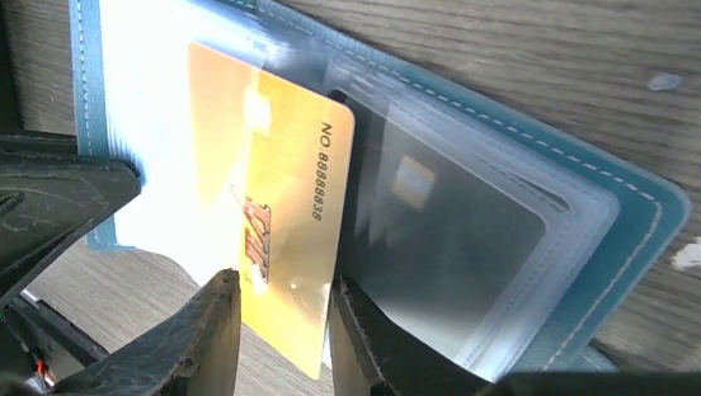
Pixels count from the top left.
What's the camera's distance to the surface at (373,189), in inches?
=> 5.1 in
Camera distance of the surface at (272,89), in inches?
=> 5.1 in
Of the surface at (403,366) and the surface at (507,288), which sits deeper in the scene?
=> the surface at (507,288)
Depth reading at the surface at (379,392), in inches?
=> 2.8 in
Is the gap between the camera and the surface at (503,50) smaller than 2 in?
=> no
How much distance lies between the surface at (459,140) and the surface at (403,366), point to point, in inches?
=> 1.9 in
What's the z-distance of the surface at (459,140) from the camera, in inches?
=> 4.5 in
